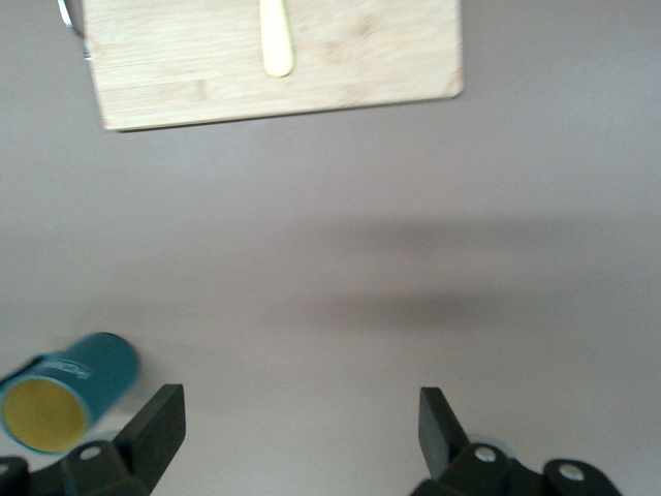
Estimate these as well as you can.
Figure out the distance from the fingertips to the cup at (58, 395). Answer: The gap is 31 cm.
